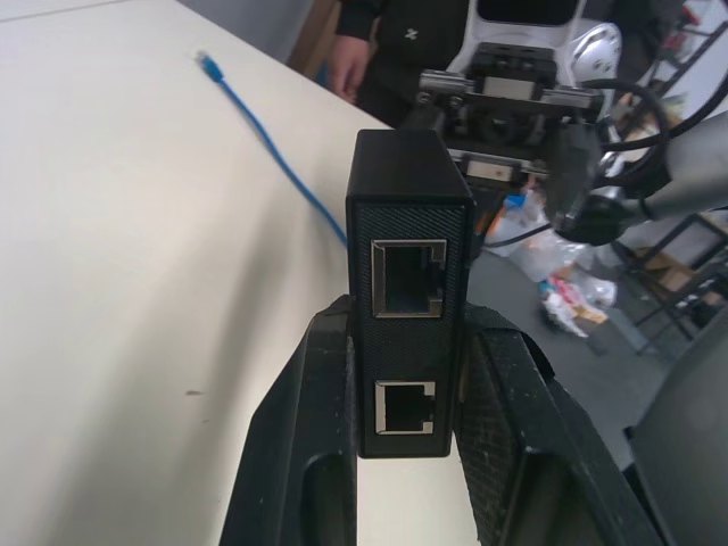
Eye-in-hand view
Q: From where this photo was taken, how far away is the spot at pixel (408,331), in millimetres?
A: 81 millimetres
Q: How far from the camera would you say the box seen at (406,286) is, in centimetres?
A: 7.9 centimetres
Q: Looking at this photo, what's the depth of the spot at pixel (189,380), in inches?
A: 7.5 inches
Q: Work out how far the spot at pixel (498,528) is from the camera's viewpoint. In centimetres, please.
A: 6.6 centimetres
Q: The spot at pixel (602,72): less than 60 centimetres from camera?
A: yes
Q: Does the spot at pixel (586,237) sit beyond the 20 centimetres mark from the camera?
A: yes
